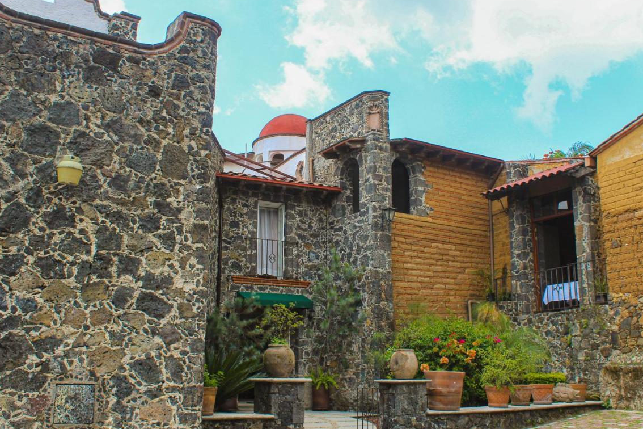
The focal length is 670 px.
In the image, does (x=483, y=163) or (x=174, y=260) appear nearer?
(x=174, y=260)

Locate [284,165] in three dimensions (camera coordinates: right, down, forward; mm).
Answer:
(-1333, -1760, 24060)

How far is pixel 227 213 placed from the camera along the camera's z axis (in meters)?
16.0

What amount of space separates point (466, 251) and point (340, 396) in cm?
511

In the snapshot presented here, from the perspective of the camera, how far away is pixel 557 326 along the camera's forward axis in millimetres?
15247

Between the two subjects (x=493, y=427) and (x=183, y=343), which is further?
(x=493, y=427)

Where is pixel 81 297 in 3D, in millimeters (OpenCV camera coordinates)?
(-2883, 999, 8062)

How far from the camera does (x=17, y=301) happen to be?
25.3ft

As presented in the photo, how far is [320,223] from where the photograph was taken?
1738 centimetres

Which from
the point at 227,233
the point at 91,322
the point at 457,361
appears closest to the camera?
the point at 91,322

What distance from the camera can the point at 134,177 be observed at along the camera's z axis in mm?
8653

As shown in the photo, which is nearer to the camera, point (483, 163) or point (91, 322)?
point (91, 322)

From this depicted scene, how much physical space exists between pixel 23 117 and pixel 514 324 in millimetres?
12339

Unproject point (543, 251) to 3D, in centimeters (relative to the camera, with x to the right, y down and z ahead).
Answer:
(556, 93, 1693)

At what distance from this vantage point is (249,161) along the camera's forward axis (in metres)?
20.2

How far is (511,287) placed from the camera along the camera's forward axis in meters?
17.1

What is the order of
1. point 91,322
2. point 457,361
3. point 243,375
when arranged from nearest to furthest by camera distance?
point 91,322
point 243,375
point 457,361

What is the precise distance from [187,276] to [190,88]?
260 centimetres

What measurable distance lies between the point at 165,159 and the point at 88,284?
1908 mm

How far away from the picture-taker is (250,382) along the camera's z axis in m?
10.1

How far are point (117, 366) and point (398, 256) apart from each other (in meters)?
9.47

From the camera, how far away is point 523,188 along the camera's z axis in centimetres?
1673

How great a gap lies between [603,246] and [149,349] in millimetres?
10624
